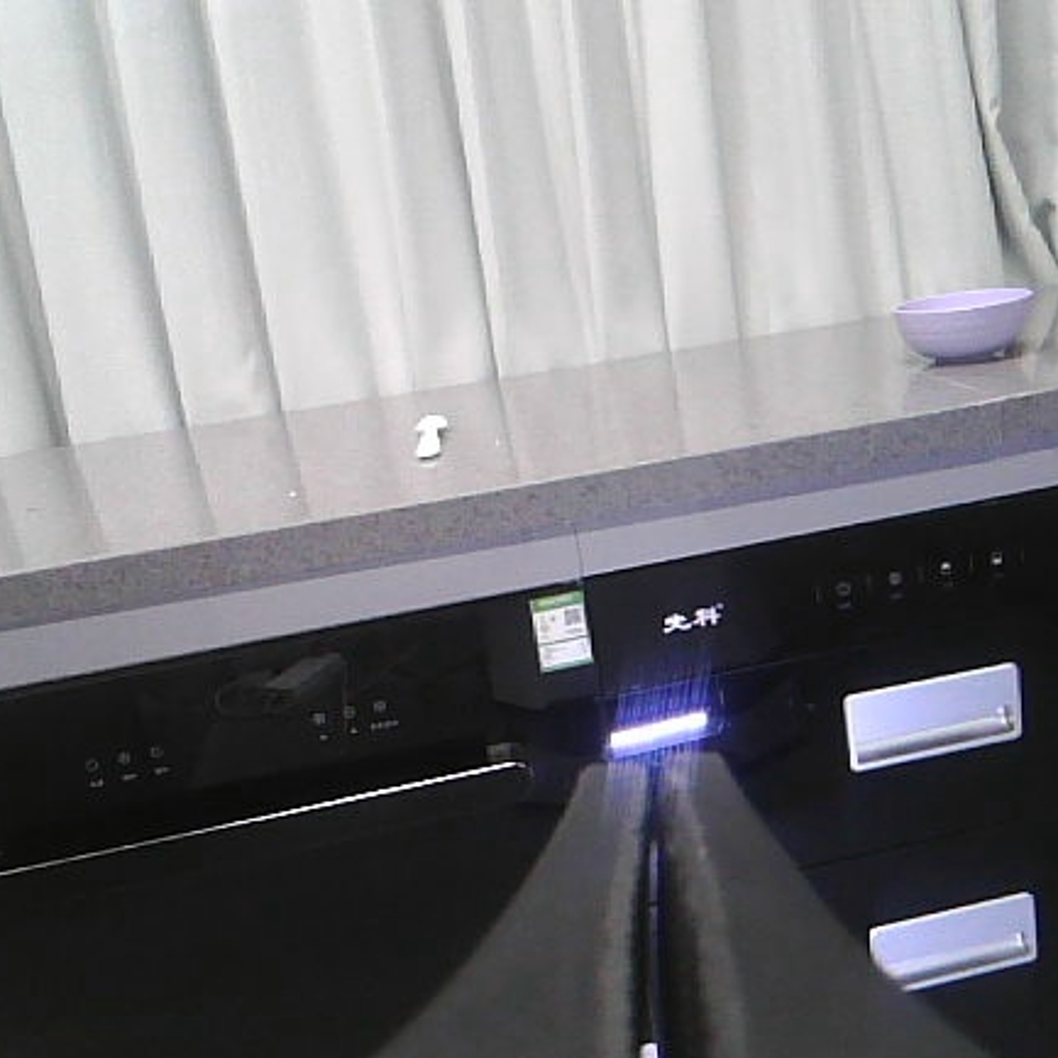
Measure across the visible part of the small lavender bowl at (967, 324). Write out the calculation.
Actual size ≈ 11.6 cm
Opposite edges: (897, 324), (1022, 324)
Apparent size = 1022 − 897 = 125 px
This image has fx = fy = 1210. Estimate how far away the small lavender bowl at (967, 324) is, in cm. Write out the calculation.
Depth = focal length × actual size / apparent size = 1210 × 11.6 / 125 = 112.3 cm
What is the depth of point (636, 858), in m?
0.098
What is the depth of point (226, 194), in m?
1.469
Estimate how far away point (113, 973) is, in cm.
100.2
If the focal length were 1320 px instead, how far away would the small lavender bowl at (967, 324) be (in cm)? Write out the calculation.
Depth = focal length × actual size / apparent size = 1320 × 11.6 / 125 = 122.5 cm
